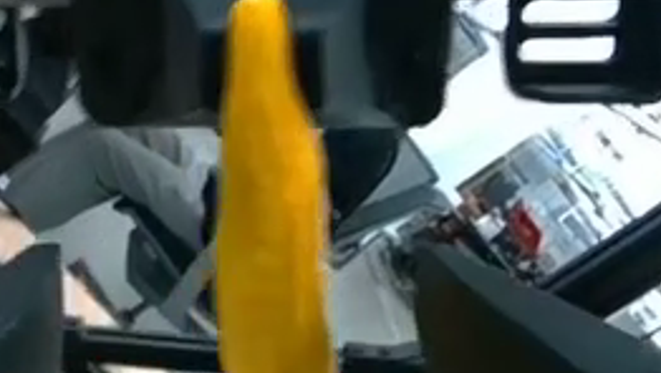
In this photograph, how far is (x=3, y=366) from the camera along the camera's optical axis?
0.074 metres

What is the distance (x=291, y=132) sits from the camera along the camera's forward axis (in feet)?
0.345

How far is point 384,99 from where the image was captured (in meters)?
0.169

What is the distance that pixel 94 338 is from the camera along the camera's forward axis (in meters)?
0.564

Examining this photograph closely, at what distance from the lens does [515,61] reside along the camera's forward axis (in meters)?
0.203

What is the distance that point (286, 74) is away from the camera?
105 mm

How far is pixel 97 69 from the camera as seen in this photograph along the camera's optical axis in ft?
0.529

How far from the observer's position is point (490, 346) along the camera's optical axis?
3.61 inches

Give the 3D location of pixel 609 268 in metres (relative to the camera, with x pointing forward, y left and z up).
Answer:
(0.580, -0.178, -0.053)

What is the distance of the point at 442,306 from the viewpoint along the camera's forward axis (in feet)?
0.336
